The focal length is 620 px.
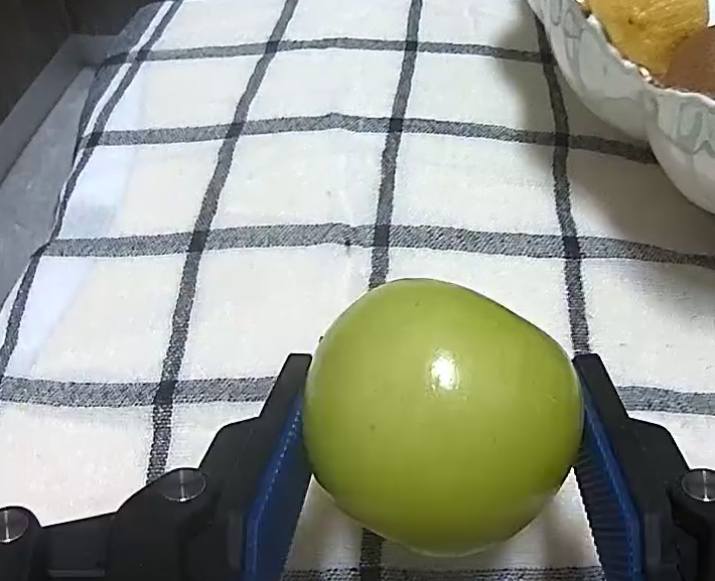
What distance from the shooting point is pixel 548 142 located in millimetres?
220

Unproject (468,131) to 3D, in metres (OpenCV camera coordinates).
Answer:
(0.041, -0.060, 0.224)

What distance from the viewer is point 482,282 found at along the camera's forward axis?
188 millimetres

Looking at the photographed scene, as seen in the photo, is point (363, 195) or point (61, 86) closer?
point (363, 195)

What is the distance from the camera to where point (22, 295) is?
19.1 centimetres

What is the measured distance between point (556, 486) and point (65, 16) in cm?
112.1

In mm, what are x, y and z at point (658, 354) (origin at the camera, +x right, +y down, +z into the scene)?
(89, 21, 170)

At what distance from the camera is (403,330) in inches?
3.70

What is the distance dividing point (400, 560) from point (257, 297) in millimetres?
88

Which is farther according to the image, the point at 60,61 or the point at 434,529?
the point at 60,61

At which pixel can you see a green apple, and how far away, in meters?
(441, 429), 0.087 meters

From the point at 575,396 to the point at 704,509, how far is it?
32mm

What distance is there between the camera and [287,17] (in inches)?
10.70

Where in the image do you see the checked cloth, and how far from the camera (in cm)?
[288, 152], 22.1 cm

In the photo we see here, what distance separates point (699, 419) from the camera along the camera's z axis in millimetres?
158

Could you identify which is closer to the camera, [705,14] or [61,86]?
[705,14]

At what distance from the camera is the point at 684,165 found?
155mm

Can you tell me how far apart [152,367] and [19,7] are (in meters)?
0.915

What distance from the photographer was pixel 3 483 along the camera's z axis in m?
0.156
